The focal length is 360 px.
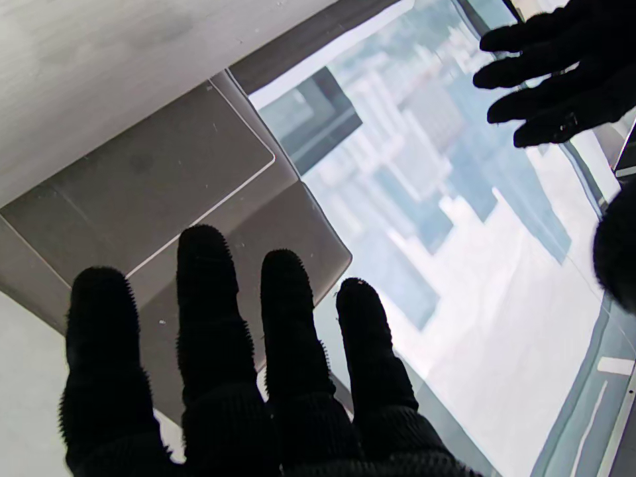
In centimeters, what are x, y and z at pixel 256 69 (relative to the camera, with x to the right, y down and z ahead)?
(-10.2, -27.9, 59.7)

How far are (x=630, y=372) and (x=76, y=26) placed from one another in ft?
4.508

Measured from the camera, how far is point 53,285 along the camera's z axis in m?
0.432

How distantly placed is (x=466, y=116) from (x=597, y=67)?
0.645 meters

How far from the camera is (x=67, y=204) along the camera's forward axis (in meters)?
0.447

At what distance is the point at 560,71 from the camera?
0.231 m

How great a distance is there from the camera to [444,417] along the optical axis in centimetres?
65.8

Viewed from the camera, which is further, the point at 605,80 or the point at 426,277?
the point at 426,277

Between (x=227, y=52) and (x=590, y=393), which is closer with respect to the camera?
(x=227, y=52)

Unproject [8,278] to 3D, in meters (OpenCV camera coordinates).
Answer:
(-0.355, 0.046, 0.415)

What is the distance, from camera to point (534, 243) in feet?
2.841

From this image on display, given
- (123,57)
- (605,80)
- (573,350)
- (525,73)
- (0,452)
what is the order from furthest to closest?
(573,350) > (0,452) > (123,57) > (525,73) > (605,80)

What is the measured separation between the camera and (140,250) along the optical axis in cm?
47.8

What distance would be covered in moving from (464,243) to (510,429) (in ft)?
1.286

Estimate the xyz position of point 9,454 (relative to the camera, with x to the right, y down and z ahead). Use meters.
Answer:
(-0.350, 0.245, 0.405)

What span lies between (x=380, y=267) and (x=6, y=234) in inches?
20.82

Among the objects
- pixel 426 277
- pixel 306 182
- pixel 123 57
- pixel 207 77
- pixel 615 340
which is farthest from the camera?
pixel 615 340

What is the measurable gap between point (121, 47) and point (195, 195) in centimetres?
23.5

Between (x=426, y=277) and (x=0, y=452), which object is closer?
(x=0, y=452)

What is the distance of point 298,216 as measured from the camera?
0.591 metres

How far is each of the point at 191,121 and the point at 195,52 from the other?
0.422ft

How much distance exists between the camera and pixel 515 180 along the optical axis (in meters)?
0.871

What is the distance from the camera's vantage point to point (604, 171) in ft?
3.603
